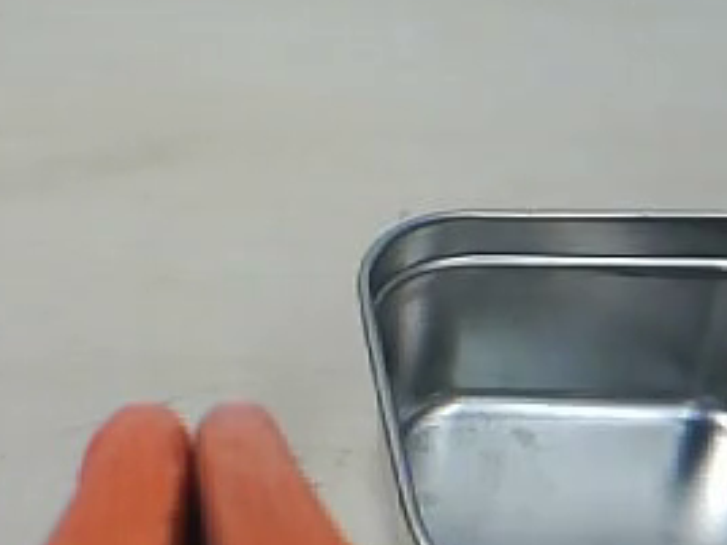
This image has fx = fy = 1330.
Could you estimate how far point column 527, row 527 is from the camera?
about 14.7 inches
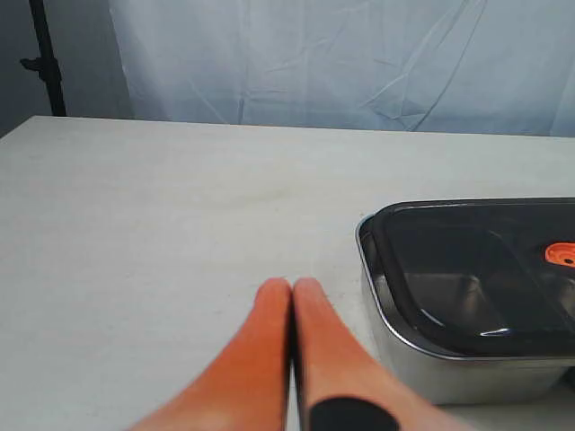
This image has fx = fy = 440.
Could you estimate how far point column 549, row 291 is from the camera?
about 11.2 inches
